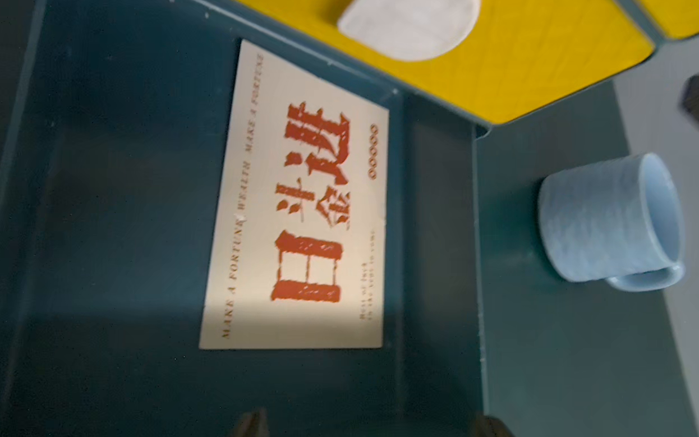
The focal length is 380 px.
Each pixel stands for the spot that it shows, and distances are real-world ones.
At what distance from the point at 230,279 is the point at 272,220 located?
0.03 metres

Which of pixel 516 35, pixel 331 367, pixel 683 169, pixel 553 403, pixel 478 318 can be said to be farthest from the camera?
pixel 683 169

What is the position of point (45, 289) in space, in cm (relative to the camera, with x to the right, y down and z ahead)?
(-10.9, 2.4, 14.3)

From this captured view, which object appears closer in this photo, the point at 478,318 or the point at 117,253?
the point at 117,253

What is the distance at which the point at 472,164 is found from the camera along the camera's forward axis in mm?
194

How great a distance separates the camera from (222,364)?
0.559 feet

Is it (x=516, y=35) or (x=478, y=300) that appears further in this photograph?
(x=478, y=300)

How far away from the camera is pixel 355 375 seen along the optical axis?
206 millimetres

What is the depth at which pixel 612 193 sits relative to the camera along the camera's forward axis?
287mm

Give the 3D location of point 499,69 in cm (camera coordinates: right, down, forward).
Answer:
(5.9, -5.5, 14.6)

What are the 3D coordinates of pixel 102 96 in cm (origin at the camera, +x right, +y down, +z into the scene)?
(-10.1, -4.7, 16.3)

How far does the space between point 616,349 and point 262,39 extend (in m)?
0.44

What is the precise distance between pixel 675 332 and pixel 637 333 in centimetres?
15.0

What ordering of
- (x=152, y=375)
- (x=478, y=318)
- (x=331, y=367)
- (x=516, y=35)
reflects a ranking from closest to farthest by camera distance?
(x=516, y=35), (x=152, y=375), (x=478, y=318), (x=331, y=367)

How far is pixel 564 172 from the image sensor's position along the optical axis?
1.085 feet

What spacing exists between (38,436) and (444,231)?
18.5 centimetres

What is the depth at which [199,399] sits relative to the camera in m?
0.16

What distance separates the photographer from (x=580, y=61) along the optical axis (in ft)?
0.46

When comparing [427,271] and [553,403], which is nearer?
[427,271]

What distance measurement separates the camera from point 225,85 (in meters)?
0.19

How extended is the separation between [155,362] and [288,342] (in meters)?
0.06

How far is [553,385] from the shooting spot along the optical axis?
0.31 m

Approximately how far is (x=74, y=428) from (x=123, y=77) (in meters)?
0.13
